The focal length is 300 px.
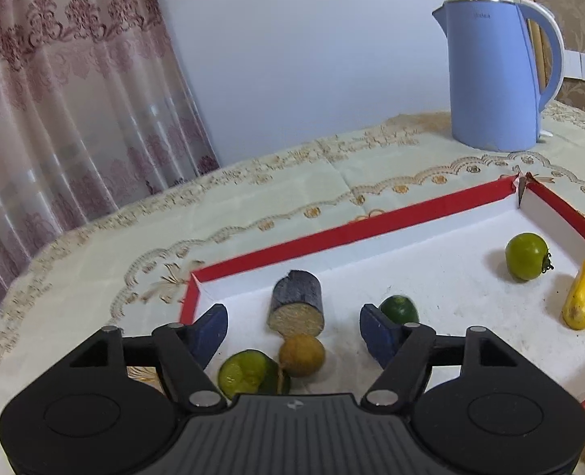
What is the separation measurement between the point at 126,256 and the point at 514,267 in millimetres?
433

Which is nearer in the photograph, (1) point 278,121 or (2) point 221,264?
(2) point 221,264

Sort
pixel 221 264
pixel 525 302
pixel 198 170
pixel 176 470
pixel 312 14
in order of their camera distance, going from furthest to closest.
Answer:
pixel 198 170 → pixel 312 14 → pixel 221 264 → pixel 525 302 → pixel 176 470

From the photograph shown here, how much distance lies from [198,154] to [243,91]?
0.33m

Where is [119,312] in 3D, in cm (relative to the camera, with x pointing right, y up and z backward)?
(-18.1, -7.8, -27.3)

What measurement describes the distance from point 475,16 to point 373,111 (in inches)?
30.63

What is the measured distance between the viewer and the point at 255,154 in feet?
3.99

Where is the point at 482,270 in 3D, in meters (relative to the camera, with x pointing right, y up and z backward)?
(0.143, -0.025, -0.194)

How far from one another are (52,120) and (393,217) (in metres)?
0.94

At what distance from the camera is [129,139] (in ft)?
2.97

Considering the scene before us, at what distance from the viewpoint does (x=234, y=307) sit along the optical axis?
237 millimetres

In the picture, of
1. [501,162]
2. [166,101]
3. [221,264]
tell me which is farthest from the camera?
[166,101]

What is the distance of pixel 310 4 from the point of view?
0.81m

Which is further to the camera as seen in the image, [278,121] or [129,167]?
[278,121]

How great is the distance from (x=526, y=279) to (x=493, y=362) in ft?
0.45

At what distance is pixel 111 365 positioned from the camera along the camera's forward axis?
0.07 m

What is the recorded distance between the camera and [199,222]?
1.268 feet

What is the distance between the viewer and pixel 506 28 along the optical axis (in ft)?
0.82

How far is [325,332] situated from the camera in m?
0.19

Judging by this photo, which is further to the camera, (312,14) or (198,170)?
(198,170)

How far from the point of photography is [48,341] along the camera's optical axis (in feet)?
0.84

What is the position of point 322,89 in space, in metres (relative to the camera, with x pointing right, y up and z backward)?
(0.107, 0.537, -1.007)

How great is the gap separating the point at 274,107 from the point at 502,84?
908 mm
